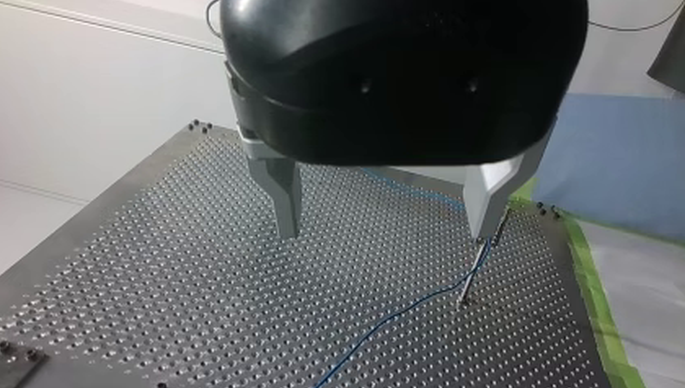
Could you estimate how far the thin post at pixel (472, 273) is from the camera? 71.3 cm
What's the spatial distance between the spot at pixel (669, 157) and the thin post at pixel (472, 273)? 86.7 cm
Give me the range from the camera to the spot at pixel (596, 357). 68.1 cm
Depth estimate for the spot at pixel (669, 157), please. 125.8 cm
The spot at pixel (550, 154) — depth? 131.2 cm
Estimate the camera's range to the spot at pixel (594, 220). 105.8 cm
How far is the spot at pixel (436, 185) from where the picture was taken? 105.8 cm
